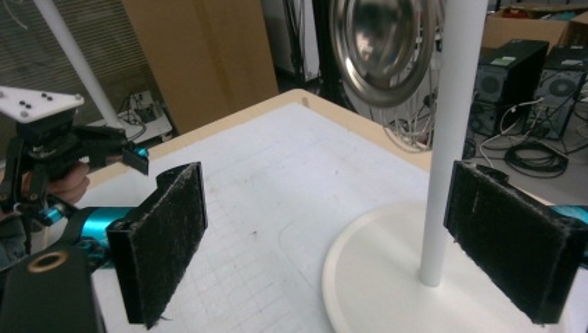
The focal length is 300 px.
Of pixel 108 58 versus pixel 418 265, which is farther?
pixel 108 58

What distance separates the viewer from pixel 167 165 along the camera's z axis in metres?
0.567

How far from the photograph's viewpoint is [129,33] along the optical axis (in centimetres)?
214.4

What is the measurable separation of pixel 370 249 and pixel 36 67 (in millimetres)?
2617

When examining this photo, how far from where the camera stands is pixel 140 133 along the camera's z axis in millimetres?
2015

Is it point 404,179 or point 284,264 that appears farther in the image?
point 404,179

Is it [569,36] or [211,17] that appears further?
[569,36]

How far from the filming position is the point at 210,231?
0.408m

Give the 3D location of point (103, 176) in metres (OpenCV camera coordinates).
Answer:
(-0.371, 0.022, 0.583)

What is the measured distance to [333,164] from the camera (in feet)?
1.571

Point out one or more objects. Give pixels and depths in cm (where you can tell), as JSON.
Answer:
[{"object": "ladle bowl", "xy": [382, 47]}, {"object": "pole", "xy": [450, 139], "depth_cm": 18.9}]

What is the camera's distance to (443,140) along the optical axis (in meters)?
0.192

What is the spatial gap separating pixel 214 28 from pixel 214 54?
14.9cm

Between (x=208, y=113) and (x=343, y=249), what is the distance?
71.47 inches

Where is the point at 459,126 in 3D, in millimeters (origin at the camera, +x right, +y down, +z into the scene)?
(101, -24, 184)

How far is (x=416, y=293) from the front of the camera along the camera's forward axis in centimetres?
27.9

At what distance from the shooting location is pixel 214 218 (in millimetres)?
426

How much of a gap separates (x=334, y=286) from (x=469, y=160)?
1.361m
